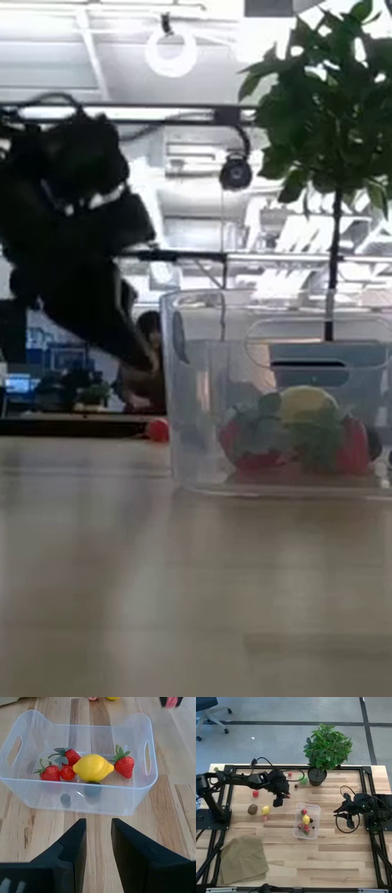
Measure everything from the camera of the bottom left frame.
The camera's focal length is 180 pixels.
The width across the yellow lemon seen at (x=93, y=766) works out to five centimetres.
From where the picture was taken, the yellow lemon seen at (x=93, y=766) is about twenty-seven centimetres away.
